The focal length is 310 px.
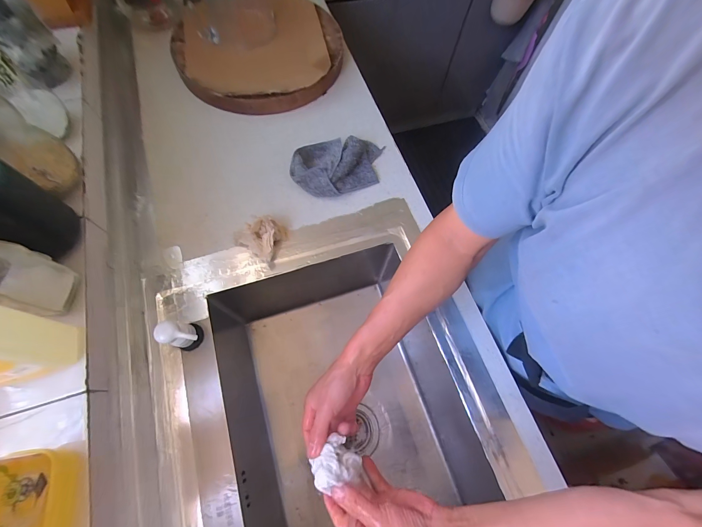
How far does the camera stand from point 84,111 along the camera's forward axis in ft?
1.747

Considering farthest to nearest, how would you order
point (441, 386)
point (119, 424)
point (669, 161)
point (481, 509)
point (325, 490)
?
point (441, 386), point (119, 424), point (325, 490), point (481, 509), point (669, 161)

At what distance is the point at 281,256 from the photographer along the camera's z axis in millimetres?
561

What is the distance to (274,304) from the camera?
2.292 feet

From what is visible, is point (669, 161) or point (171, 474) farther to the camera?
point (171, 474)

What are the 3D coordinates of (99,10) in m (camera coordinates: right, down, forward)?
(-0.596, -0.600, 0.732)

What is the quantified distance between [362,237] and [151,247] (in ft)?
1.252

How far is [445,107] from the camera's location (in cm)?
152.0

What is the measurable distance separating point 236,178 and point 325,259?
0.850 ft

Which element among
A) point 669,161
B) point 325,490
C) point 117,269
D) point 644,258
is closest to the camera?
point 669,161

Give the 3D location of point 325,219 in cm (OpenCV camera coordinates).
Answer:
(-5.1, -8.7, 60.1)

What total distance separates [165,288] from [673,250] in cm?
61.4

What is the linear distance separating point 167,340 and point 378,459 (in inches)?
18.57

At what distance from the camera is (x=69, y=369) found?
0.370 m

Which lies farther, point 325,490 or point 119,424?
point 119,424

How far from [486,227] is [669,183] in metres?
0.150

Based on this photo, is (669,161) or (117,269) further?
(117,269)

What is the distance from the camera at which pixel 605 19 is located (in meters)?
0.162

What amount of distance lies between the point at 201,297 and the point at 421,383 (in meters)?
0.478

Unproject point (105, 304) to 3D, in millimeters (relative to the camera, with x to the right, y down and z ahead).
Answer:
(-369, 62, 464)

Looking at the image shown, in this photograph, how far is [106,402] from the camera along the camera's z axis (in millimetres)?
398

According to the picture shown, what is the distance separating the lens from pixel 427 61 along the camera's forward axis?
1229 millimetres

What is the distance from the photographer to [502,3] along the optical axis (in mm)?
1096
